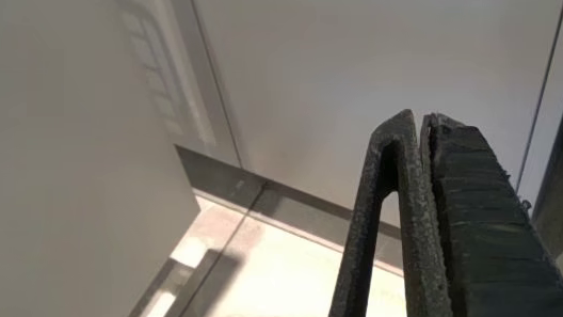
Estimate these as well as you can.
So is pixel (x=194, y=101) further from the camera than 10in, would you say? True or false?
True

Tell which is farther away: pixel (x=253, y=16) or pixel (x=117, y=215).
Pixel (x=117, y=215)

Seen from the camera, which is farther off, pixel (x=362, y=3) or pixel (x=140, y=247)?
Pixel (x=140, y=247)

